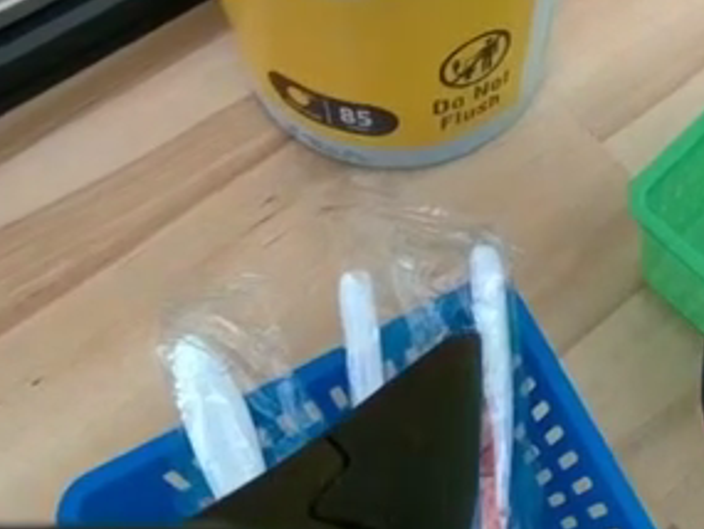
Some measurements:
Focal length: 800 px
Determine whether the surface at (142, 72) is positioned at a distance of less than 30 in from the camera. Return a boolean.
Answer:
true
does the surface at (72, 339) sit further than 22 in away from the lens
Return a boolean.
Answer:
false
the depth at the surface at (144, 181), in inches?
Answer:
Somewhere near 11.0 in.
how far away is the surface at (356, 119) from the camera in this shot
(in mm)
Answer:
About 240 mm.
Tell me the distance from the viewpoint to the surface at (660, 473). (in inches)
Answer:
The camera is 9.0 in from the surface at (660, 473).
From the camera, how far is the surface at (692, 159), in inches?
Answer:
Approximately 8.4 in.
